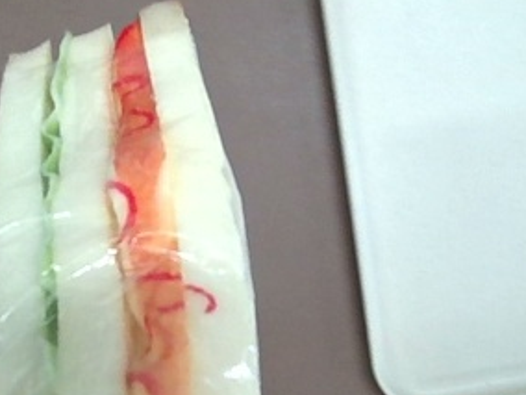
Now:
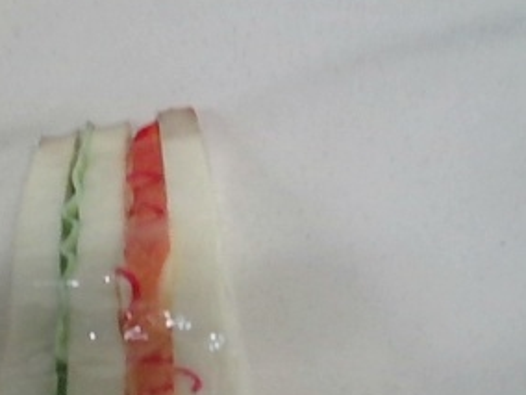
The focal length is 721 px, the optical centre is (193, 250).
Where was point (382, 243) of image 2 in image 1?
out of view
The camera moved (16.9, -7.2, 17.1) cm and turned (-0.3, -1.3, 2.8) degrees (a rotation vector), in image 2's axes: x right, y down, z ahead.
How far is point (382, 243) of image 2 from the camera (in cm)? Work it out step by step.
Match in image 1: out of view, so can't triangulate
Depth by eye: about 21.3 cm
